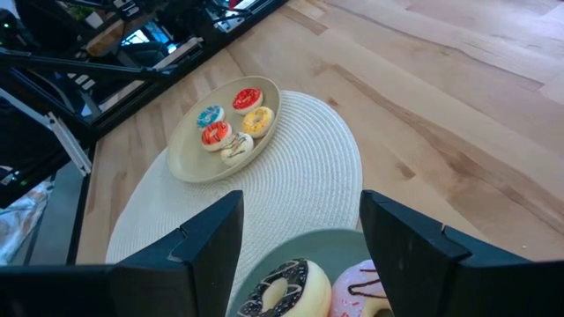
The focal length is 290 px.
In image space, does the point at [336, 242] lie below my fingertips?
yes
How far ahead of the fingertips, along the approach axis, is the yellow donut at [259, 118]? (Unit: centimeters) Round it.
29 cm
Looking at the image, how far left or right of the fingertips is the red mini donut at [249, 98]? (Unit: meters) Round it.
0.06 m left
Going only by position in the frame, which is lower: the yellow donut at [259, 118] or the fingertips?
the fingertips
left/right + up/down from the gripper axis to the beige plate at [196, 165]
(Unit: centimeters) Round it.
13 cm left; 10 cm down
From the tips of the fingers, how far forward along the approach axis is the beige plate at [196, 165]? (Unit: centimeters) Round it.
30 cm
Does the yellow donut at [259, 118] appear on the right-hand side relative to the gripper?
no
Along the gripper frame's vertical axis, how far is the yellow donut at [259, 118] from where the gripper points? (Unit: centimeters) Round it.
3 cm down
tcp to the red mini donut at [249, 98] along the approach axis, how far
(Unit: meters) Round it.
0.34 m
